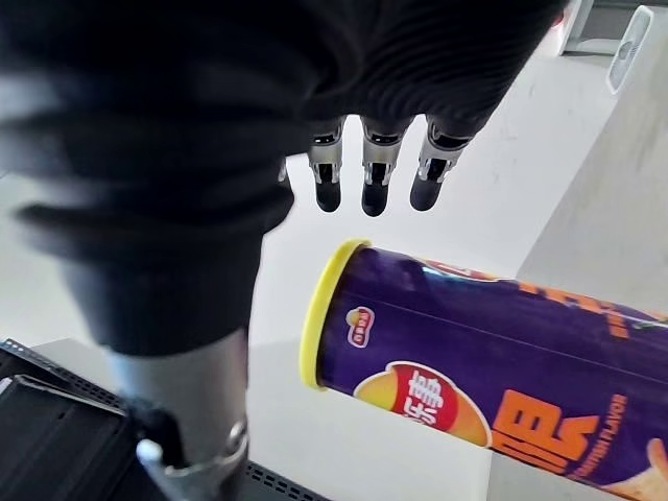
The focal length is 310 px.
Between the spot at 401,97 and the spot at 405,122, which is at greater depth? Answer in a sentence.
Between the spot at 405,122 and the spot at 401,97, the one that lies farther from the camera is the spot at 405,122.
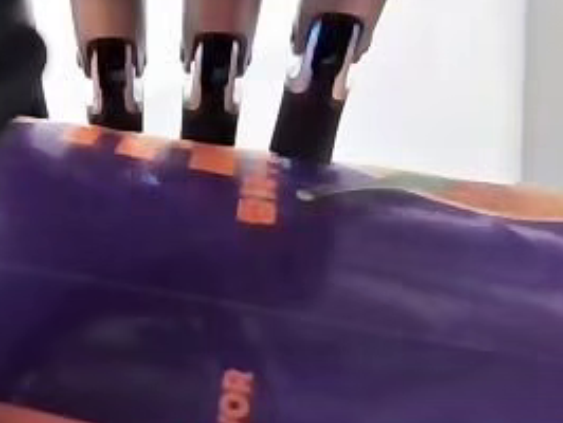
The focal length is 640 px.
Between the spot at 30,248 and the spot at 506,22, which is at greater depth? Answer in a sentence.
Between the spot at 506,22 and the spot at 30,248, the one that lies farther from the camera is the spot at 506,22.
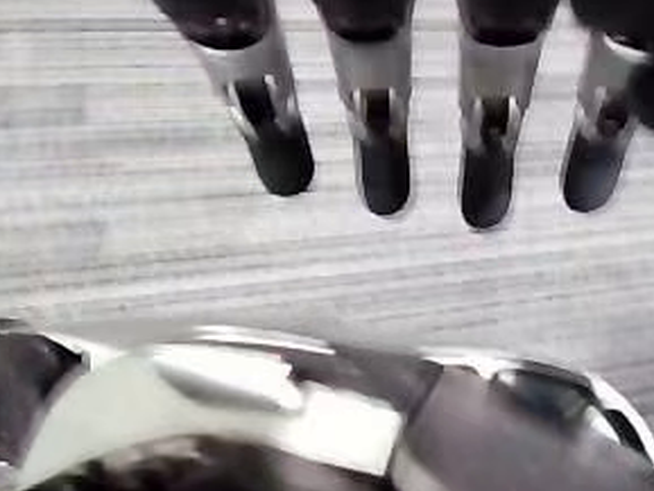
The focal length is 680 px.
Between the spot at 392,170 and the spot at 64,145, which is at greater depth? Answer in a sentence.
Between the spot at 64,145 and the spot at 392,170, the one that lies farther from the camera is the spot at 64,145.
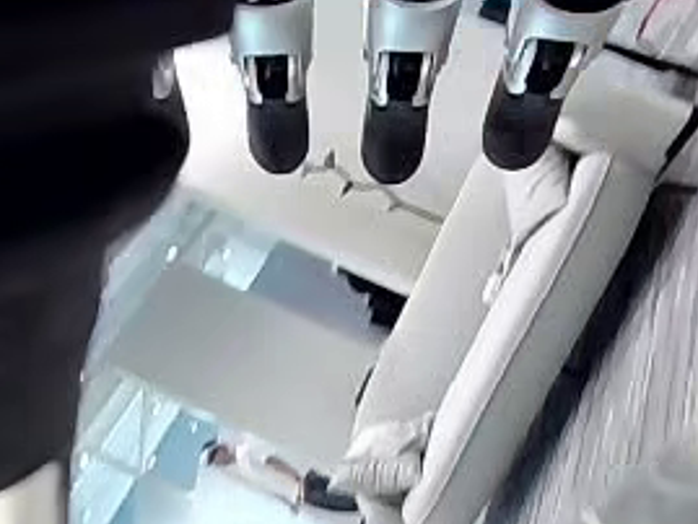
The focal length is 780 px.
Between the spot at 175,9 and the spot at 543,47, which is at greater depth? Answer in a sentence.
Between the spot at 543,47 and the spot at 175,9, the one that lies farther from the camera is the spot at 543,47.
